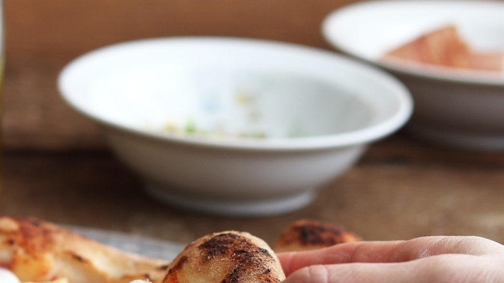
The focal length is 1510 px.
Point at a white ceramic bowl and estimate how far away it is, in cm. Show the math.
Pixel: (250, 111)
Opposite edges: (61, 95), (396, 128)
Size in pixels = √((396 − 61)² + (128 − 95)²) = 337 px
Real size ≈ 20.9 cm
Distance = focal length × real size / size in pixels = 1510 × 20.9 / 337 = 93.6 cm
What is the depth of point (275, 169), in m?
0.82
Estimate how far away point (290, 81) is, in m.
0.97
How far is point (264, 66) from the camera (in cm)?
98.7
